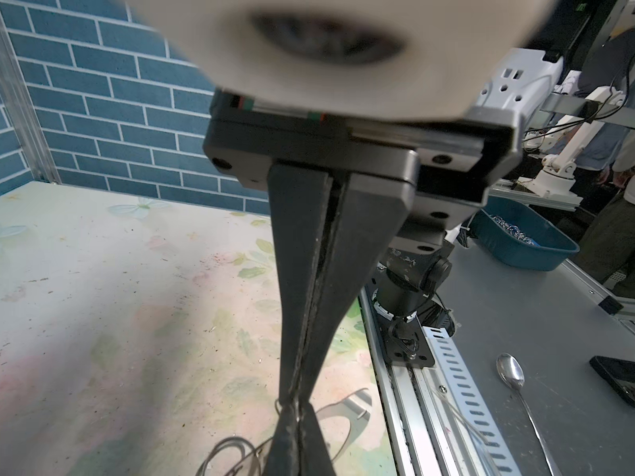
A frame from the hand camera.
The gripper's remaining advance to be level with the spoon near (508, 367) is 202 mm.
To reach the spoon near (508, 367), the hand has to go right.
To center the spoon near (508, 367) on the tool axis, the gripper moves 294 mm right and 210 mm down.
